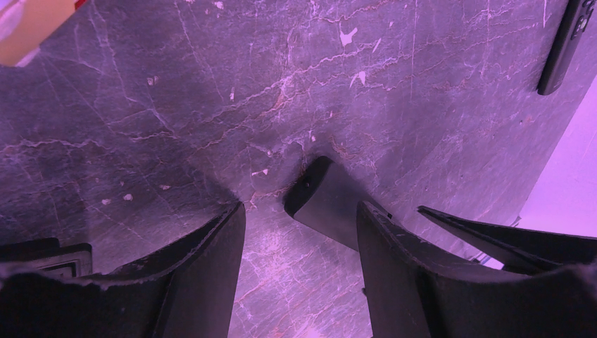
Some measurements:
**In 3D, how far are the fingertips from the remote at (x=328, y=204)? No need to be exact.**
0.03 metres

